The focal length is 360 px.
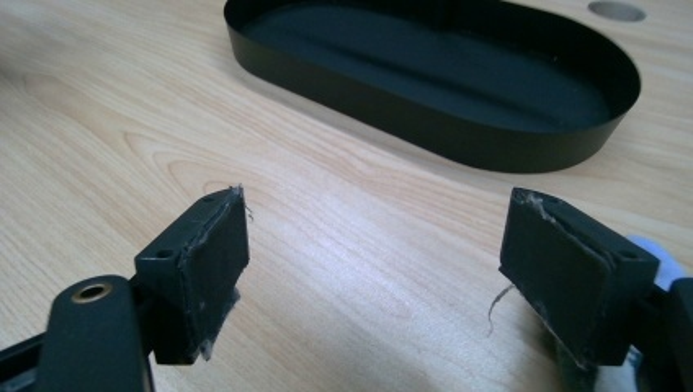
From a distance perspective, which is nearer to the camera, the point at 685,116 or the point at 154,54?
the point at 685,116

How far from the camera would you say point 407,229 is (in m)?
0.173

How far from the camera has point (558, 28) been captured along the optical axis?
26.1 cm

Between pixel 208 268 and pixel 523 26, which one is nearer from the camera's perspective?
pixel 208 268

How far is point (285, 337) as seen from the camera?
0.139 metres

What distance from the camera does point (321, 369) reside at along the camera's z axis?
13.1 cm

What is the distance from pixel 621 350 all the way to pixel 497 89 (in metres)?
0.217

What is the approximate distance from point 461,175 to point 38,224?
0.720 feet

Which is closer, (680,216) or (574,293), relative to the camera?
(574,293)

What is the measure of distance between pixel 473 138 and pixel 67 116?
25.7 cm

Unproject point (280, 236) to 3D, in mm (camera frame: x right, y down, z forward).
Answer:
(-31, 19, 171)

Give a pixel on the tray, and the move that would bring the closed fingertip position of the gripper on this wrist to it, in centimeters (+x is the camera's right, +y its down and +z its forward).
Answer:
[425, 111], offset (3.4, -5.2, 8.0)

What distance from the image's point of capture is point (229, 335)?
0.457 ft

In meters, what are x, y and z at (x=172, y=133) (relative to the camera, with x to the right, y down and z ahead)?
(-0.109, -0.039, 0.222)

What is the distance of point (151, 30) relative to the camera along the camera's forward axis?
12.51 inches

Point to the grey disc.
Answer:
(615, 8)

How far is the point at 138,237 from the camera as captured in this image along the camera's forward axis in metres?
0.170

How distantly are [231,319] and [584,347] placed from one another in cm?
12.1

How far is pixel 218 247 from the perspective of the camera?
80 millimetres
